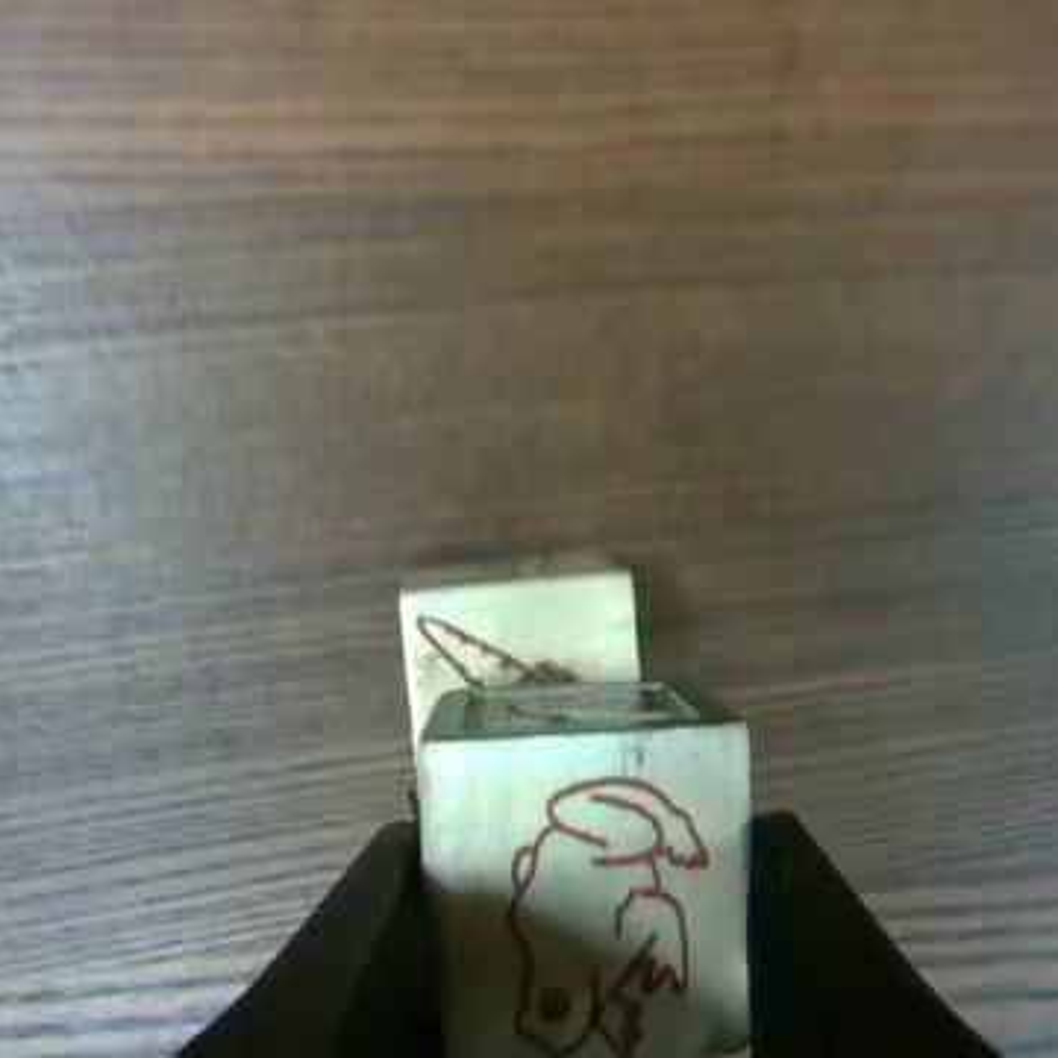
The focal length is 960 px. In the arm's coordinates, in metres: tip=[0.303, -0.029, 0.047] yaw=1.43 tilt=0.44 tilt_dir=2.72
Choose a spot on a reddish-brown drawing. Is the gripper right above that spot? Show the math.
Reddish-brown drawing: pixel (615, 836)
Spot straight below the gripper: (596, 870)
Error right in the image ~ 0.000 m
Error up in the image ~ 0.007 m
Image right, in the arm's axes = (cos(yaw), sin(yaw)) = (cos(1.43), sin(1.43)) = (0.140, 0.990)
Image up, in the arm's axes = (-sin(yaw), cos(yaw)) = (-0.990, 0.140)
Move = error right * image right + error up * image up = 0.000 * (0.140, 0.990) + 0.007 * (-0.990, 0.140) = (-0.007, 0.001) m
Goal = tip + move = (0.303, -0.029) + (-0.007, 0.001) = (0.296, -0.028) m
Length of the move = sqrt((-0.007)**2 + 0.001**2) = 0.007 m
Lined up (within 0.02 m)? 0.007 < 0.02, so yes
